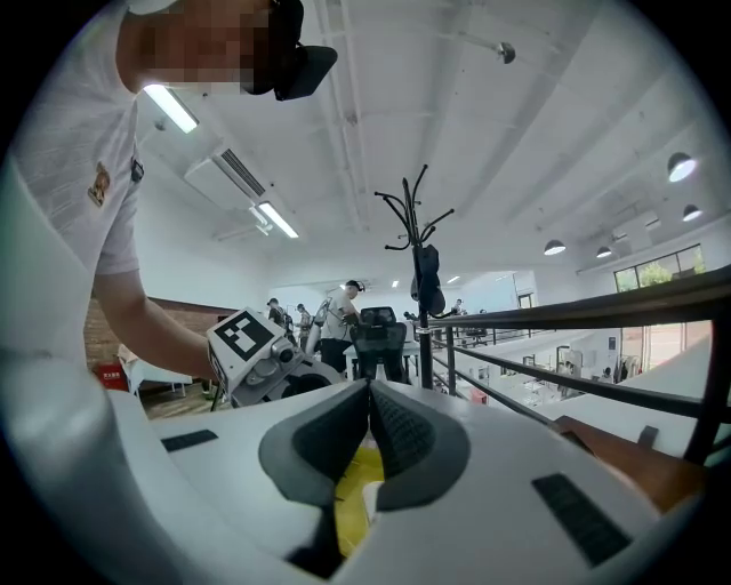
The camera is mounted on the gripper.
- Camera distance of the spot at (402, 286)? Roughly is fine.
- The range from the camera to the spot at (402, 286) is 559 cm.
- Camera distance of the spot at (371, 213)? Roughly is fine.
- The range from the camera to the spot at (371, 213) is 434 cm.
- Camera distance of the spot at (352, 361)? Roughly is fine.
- The range from the camera to the spot at (352, 361) is 211 cm.
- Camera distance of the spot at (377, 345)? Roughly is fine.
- The range from the camera to the spot at (377, 345) is 188 cm.
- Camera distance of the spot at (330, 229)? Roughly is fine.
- The range from the camera to the spot at (330, 229) is 488 cm.
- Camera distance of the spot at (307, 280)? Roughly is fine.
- The range from the camera to the spot at (307, 280) is 537 cm.
